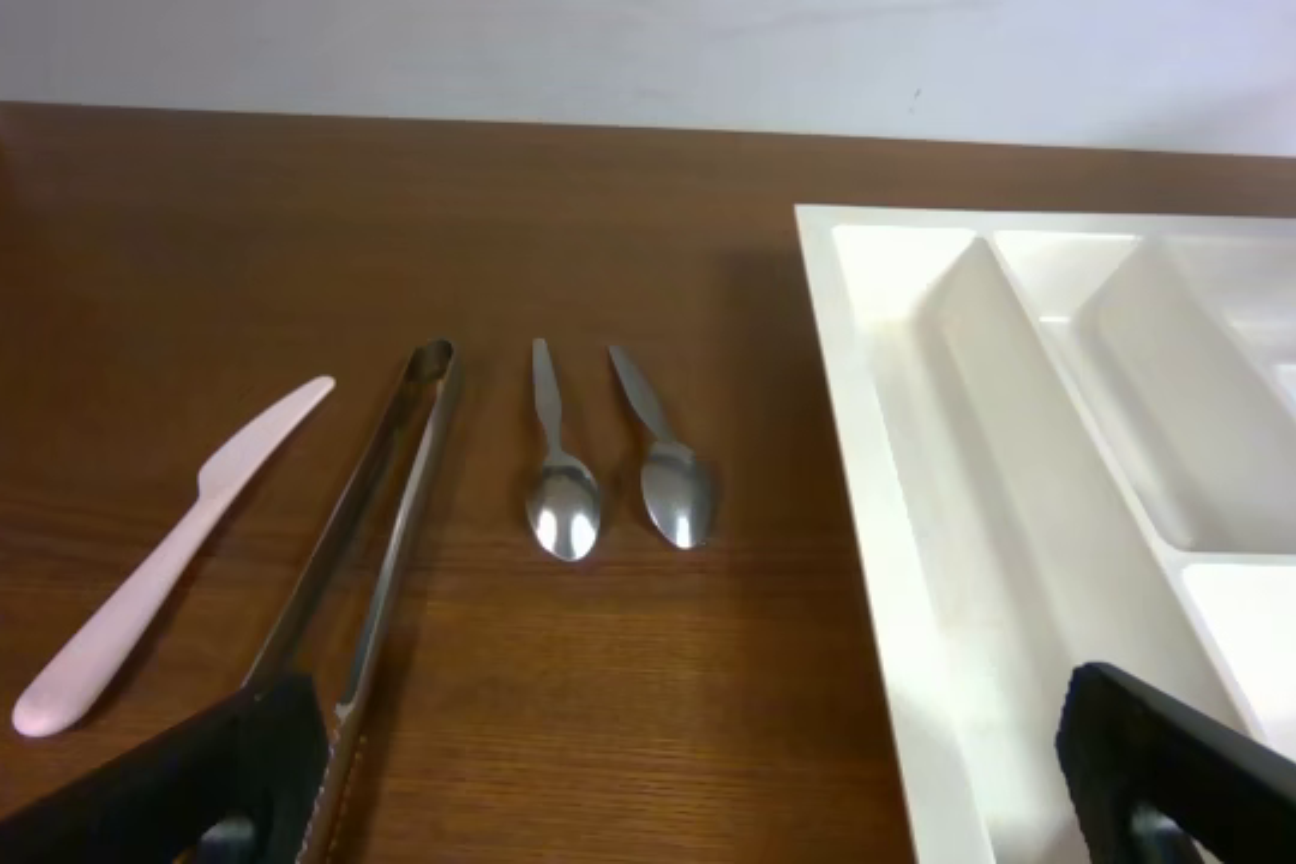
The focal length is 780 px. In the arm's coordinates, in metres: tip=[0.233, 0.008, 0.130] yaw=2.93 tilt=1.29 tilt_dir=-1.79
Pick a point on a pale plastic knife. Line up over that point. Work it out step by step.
Pale plastic knife: pixel (63, 692)
Spot straight below the gripper: below the picture
Error right in the picture ≈ -0.190 m
Error up in the picture ≈ 0.073 m
Picture right, in the arm's axes = (cos(yaw), sin(yaw)) = (cos(2.93), sin(2.93)) = (-0.978, 0.210)
Picture up, in the arm's axes = (-sin(yaw), cos(yaw)) = (-0.210, -0.978)
Move = error right × picture right + error up × picture up = -0.190 × (-0.978, 0.210) + 0.073 × (-0.210, -0.978) = (0.170, -0.111) m
Target = tip + move = (0.233, 0.008) + (0.170, -0.111) = (0.403, -0.103) m
Distance to move = √(0.170² + (-0.111)²) = 0.203 m
Already lined up (within 0.02 m)? 0.203 ≥ 0.02, so no
